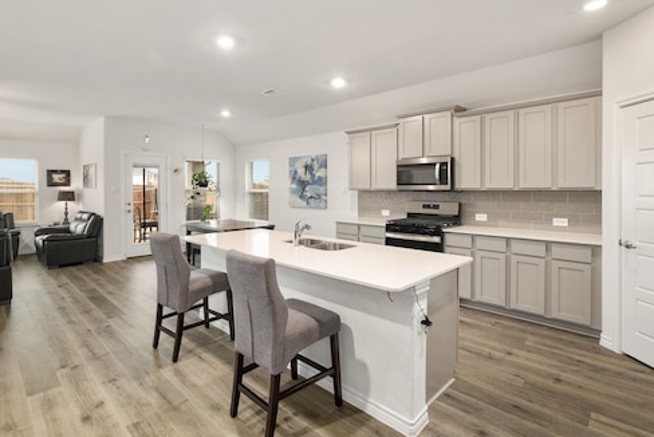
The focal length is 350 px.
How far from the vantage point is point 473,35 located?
2.98 m

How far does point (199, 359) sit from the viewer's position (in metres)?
2.85

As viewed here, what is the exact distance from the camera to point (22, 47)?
9.82ft

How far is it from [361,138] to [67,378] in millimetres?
4495

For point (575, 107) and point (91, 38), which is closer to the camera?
point (91, 38)

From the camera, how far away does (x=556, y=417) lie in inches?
89.1

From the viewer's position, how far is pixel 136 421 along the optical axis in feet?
6.90

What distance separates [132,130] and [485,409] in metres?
6.92

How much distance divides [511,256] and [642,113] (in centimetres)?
167

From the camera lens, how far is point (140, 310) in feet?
12.8

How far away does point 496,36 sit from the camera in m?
3.02

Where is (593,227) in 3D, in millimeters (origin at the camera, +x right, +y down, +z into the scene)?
(2780, 72, 3853)

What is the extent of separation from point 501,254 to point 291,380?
2608 millimetres

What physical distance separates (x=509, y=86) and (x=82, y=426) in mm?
4805

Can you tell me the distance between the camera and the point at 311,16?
8.49 ft

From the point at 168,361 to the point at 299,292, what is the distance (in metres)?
1.23

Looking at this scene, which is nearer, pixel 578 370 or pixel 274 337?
pixel 274 337

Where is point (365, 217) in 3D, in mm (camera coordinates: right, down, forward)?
(618, -33, 5855)

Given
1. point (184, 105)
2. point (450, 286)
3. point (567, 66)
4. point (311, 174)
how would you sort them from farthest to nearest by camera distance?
point (311, 174) > point (184, 105) > point (567, 66) > point (450, 286)

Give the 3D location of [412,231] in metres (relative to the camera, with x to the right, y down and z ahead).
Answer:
(1.05, 0.14, 4.45)

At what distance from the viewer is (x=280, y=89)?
4536mm

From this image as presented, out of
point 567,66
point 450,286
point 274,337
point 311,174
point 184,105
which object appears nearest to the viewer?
point 274,337

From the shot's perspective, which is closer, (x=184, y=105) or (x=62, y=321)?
(x=62, y=321)
